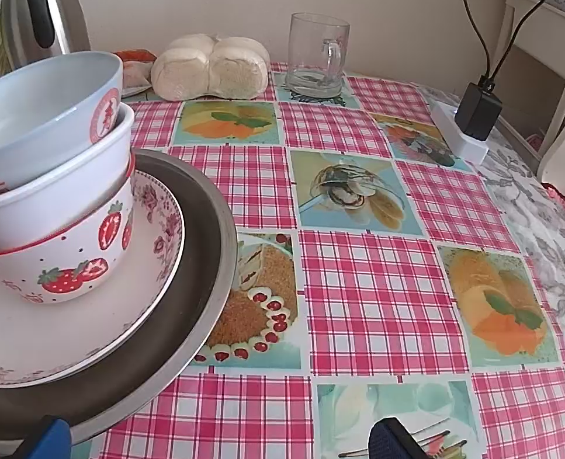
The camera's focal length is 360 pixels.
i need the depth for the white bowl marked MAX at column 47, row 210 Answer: The white bowl marked MAX at column 47, row 210 sits about 4.9 in away.
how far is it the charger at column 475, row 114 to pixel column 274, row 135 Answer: roughly 10.3 in
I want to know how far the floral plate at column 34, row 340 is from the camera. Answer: Looks like 6.2 in.
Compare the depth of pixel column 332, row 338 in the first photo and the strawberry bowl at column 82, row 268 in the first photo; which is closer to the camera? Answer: Pretty sure it's the strawberry bowl at column 82, row 268 in the first photo.
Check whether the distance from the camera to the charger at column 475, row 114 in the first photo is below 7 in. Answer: no
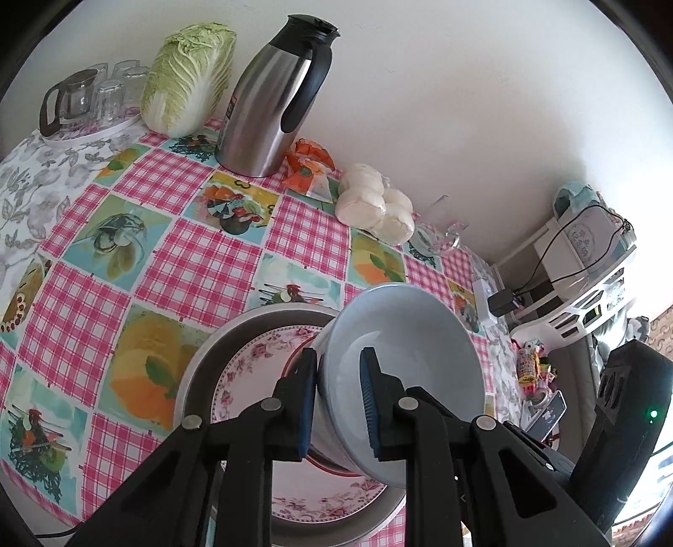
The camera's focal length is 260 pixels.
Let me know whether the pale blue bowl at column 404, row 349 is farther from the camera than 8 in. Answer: no
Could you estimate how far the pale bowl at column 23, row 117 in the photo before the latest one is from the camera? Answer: The depth is 6.4 in.
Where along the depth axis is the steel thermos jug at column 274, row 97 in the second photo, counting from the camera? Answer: Its depth is about 10.8 in.
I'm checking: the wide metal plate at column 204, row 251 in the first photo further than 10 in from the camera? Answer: no
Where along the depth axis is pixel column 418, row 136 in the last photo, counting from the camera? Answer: Somewhere near 18.6 in.
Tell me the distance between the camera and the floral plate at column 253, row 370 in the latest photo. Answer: Depth: 8.1 in.
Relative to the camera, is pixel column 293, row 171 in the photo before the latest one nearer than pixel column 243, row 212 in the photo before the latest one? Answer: no
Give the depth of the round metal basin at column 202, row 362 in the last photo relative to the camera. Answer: Its depth is about 6.8 in.
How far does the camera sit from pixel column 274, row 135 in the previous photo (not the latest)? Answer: Maybe 15.4 in.
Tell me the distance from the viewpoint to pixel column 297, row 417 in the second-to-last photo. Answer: 7.2 in from the camera.
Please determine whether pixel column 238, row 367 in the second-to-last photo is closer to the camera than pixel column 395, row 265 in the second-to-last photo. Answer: yes
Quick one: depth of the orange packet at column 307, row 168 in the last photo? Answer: Around 15.1 in.
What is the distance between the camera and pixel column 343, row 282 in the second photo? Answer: 14.3 in or so.
